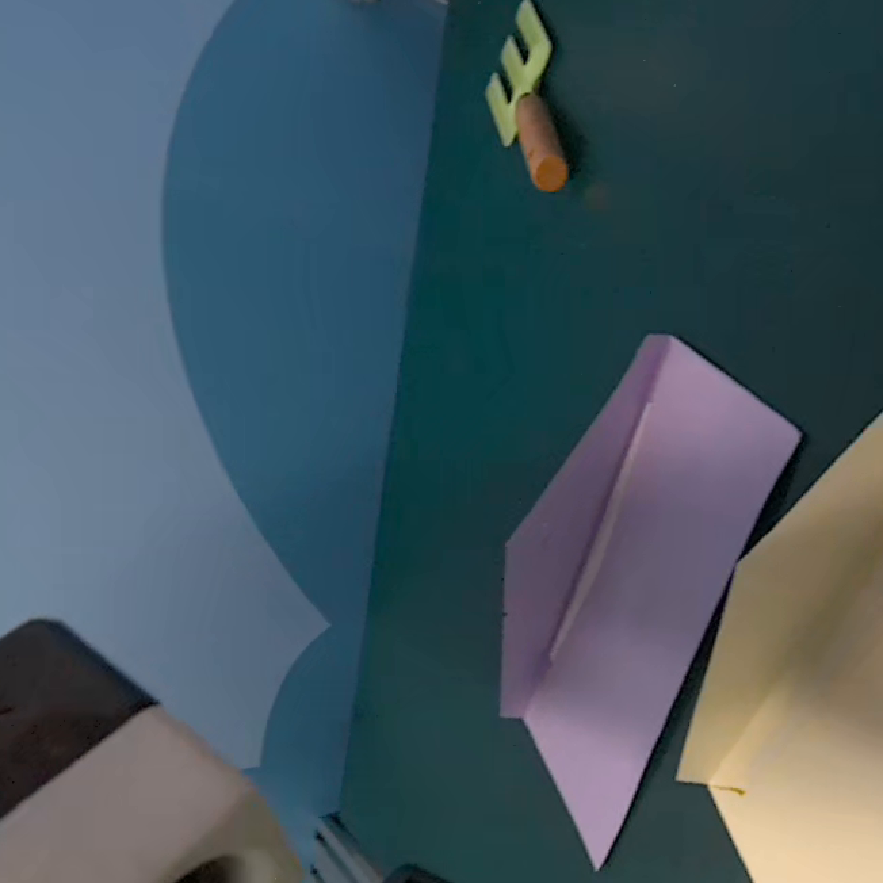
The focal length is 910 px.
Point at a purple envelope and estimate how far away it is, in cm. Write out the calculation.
Pixel: (629, 541)
Endpoints: (536, 746), (711, 364)
Span in pixels = sqrt((711 - 536)**2 + (746 - 364)**2) = 420 px
Actual span ~ 21.0 cm
Depth = focal length * actual span / span in pixels = 910 * 21.0 / 420 = 45.5 cm
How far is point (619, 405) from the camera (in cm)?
44.2
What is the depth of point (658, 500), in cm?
43.1
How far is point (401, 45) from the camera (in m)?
0.78
